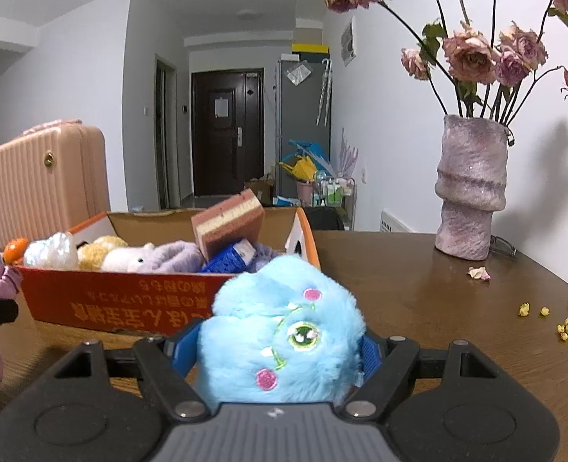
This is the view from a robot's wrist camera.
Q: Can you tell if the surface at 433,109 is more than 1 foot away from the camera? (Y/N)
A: Y.
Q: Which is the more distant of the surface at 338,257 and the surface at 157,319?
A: The surface at 338,257 lies farther out.
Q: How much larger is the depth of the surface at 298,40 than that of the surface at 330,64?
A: Close to 1.8 feet.
